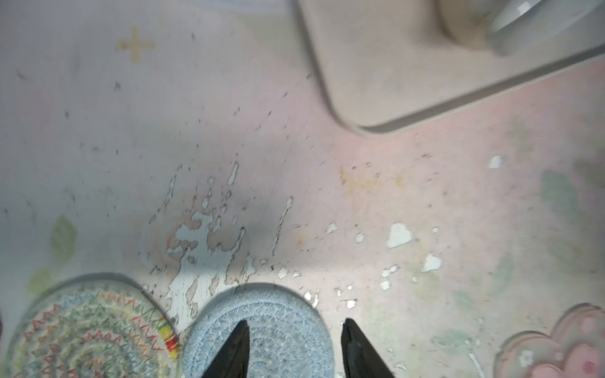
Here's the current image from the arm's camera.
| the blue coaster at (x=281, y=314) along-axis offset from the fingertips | 0.044m |
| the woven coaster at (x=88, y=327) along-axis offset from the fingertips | 0.032m |
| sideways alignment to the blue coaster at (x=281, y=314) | left by 0.009m |
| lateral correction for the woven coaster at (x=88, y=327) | left |
